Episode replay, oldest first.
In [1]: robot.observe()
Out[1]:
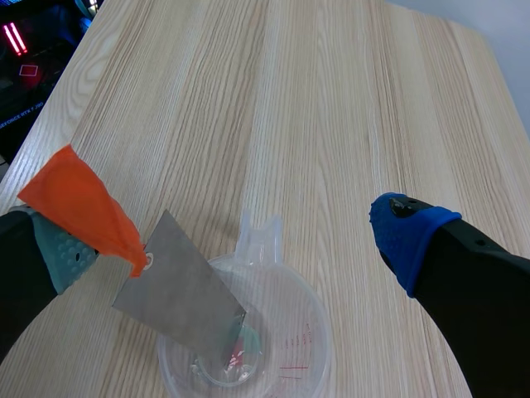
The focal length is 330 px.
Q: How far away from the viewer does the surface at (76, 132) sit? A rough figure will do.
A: Estimated at 0.31m.
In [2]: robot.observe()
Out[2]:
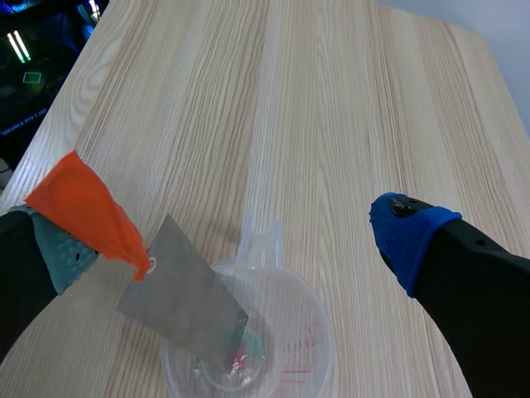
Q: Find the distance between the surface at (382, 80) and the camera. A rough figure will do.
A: Roughly 0.45m.
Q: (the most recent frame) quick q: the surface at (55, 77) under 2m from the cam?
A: yes
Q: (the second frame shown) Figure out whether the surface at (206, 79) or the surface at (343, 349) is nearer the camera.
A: The surface at (343, 349) is nearer.
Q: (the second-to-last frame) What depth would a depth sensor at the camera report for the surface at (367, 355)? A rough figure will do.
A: I'd estimate 0.27m.
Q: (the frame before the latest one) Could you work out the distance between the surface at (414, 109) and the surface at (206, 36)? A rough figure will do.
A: ~0.29m
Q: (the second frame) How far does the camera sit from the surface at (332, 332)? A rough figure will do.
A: Maybe 0.27m.
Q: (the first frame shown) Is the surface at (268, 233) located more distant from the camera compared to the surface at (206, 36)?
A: no
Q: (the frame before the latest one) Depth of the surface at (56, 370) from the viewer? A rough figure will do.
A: 0.22m or so.
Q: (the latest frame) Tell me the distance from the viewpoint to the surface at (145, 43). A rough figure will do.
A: Roughly 0.39m.
